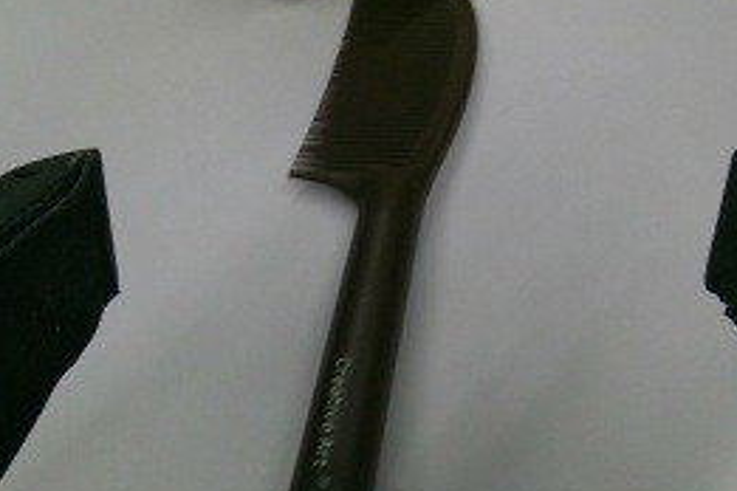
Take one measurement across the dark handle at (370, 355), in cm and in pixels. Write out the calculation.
Actual size ≈ 1.7 cm
Edge pixels: (326, 344), (394, 361)
Size in the image = sqrt((394 - 326)^2 + (361 - 344)^2) = 70 px
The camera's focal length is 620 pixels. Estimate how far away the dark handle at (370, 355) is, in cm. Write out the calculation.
Depth = focal length * actual size / size in the image = 620 * 1.7 / 70 = 15.1 cm
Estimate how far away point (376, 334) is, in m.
0.150
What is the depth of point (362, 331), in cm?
14.9
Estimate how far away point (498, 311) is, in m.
0.165
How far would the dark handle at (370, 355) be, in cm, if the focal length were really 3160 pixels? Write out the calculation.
Depth = focal length * actual size / size in the image = 3160 * 1.7 / 70 = 76.7 cm
